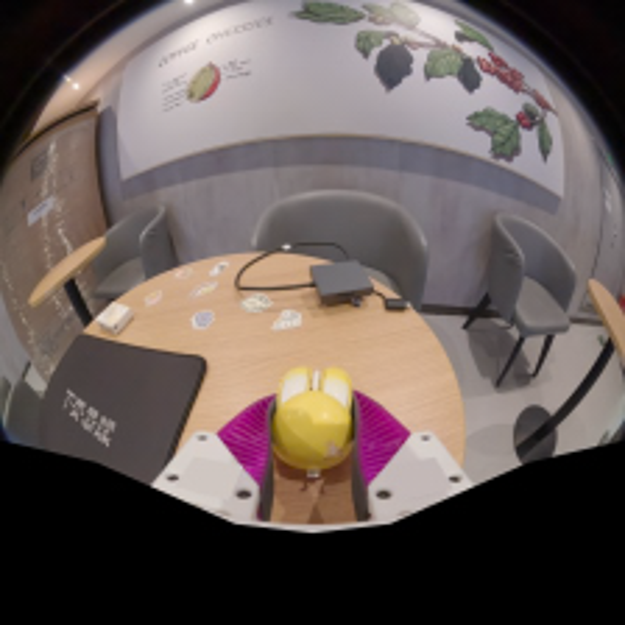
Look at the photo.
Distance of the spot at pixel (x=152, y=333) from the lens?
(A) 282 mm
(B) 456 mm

A

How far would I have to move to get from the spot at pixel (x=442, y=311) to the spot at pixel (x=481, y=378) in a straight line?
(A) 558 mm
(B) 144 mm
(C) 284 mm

A

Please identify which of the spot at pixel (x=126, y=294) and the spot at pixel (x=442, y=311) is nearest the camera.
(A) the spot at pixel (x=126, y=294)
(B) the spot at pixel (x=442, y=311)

A

